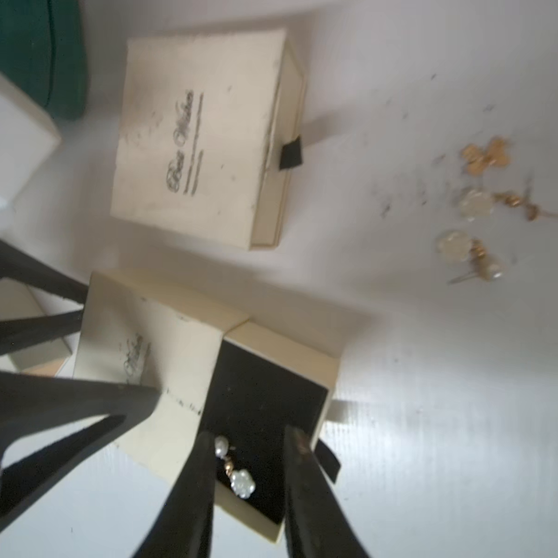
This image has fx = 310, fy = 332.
Q1. What side-to-side motion aligns the claw with the cream drawer-style jewelry box at (157, 367)? Give it in inches. Reply in plain English.
A1. Just about 1.5 in to the left.

Q2. Please report the distance between the lens and the cream drawer-style jewelry box at (157, 367). Give it in inches. Reply in plain English.
A2. I'd say 5.7 in.

